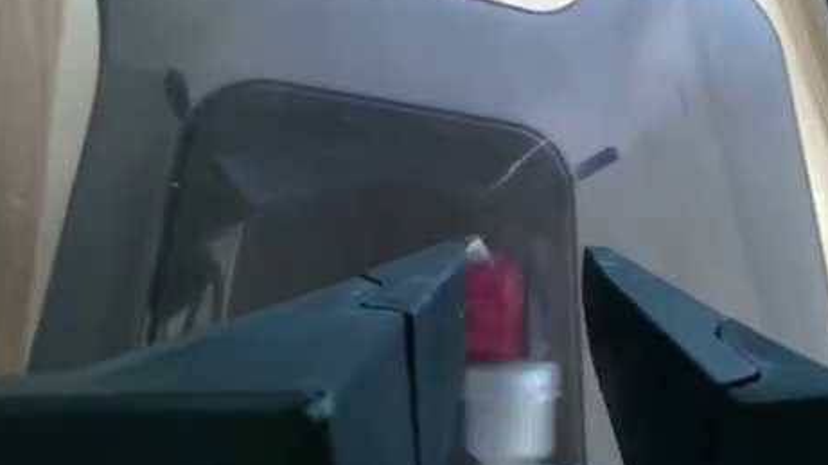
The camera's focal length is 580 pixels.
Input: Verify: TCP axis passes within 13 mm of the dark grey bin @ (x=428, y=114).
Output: no
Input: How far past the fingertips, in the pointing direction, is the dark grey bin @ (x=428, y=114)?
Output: 8.3 cm
